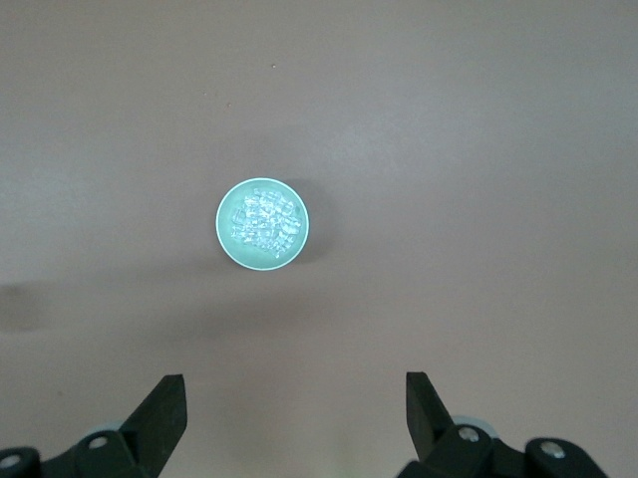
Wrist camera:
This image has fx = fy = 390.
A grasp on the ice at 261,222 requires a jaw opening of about 4 inches.
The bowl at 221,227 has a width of 5 inches.
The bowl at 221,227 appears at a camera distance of 23 inches.
